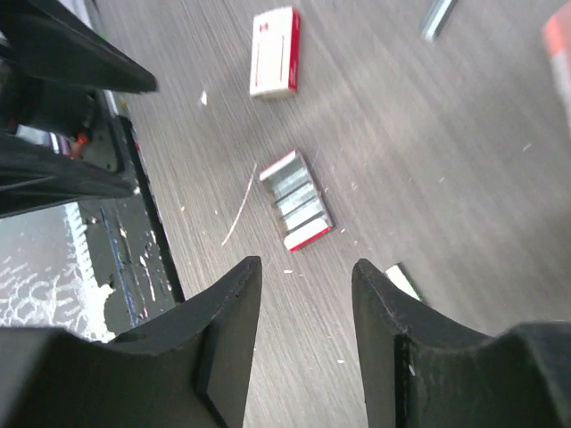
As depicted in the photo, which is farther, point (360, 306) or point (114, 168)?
point (114, 168)

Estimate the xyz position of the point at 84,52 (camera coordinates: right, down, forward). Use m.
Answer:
(-0.110, -0.089, 0.220)

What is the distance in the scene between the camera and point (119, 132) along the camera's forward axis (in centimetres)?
44.6

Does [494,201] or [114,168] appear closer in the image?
[494,201]

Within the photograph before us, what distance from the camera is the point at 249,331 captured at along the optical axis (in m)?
0.121

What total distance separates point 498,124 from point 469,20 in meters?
0.075

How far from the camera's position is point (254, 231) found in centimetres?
33.0

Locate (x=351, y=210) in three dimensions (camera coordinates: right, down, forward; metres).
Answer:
(0.049, -0.002, 0.283)

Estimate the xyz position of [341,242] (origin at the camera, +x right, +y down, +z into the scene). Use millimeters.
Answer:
(42, 22, 285)

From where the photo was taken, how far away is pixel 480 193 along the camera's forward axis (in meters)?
0.235

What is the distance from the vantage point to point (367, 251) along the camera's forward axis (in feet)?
0.896

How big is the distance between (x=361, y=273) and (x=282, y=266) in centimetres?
19.3

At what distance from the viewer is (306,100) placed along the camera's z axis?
314mm

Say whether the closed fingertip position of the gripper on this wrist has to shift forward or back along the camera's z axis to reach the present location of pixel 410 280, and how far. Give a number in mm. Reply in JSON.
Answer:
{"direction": "forward", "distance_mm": 105}

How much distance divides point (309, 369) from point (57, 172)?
0.694ft

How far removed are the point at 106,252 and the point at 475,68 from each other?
39.6 centimetres

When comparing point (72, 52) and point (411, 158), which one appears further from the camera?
point (411, 158)

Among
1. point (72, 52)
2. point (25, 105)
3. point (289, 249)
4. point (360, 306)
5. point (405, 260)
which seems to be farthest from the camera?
point (25, 105)

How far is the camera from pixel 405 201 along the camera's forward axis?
0.856 feet

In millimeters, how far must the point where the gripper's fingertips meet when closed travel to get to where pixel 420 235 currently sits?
134

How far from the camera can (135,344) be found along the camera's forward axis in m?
0.069

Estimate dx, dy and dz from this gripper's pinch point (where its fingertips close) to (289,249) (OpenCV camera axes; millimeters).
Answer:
(-4, 7, 148)

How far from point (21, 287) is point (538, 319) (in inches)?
23.17

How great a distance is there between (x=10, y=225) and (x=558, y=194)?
64.8 centimetres

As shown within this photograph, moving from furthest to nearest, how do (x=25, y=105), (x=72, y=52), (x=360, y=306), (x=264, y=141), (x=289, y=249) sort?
(x=25, y=105), (x=264, y=141), (x=289, y=249), (x=72, y=52), (x=360, y=306)

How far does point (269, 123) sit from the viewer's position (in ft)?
1.091

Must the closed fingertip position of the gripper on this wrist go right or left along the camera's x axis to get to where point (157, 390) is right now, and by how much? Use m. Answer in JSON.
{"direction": "left", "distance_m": 0.025}
